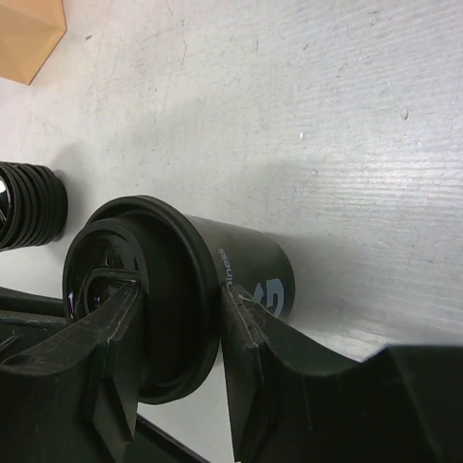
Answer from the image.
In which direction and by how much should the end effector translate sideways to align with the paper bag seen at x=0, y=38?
Left 20.5 centimeters
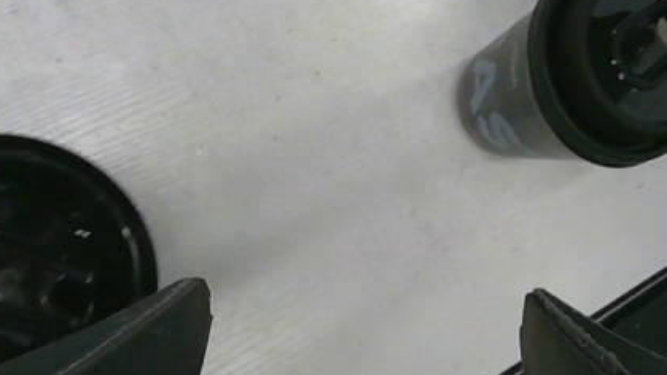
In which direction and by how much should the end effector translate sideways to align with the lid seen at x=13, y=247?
Left 11.4 centimeters
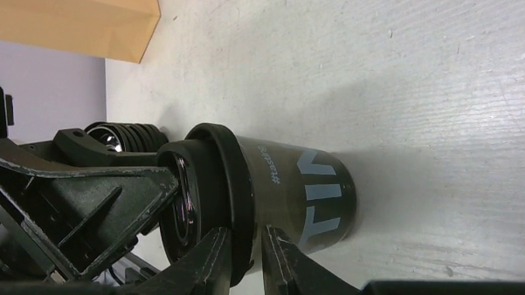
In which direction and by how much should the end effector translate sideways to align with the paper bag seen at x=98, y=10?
Left 19.9 centimeters
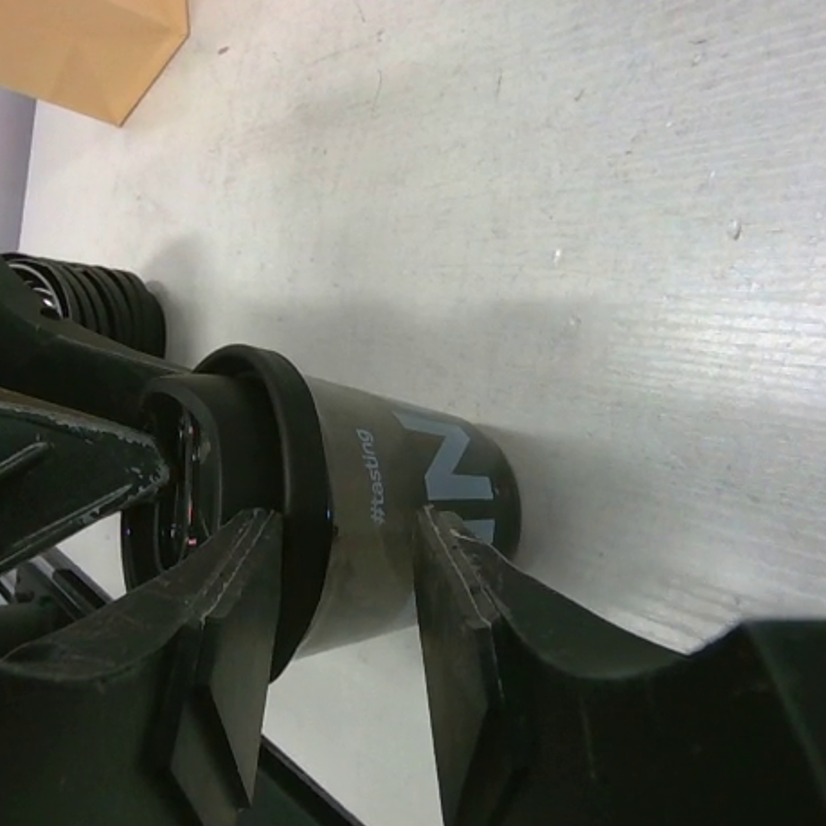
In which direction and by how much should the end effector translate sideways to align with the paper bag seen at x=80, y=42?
Left 17.0 centimeters
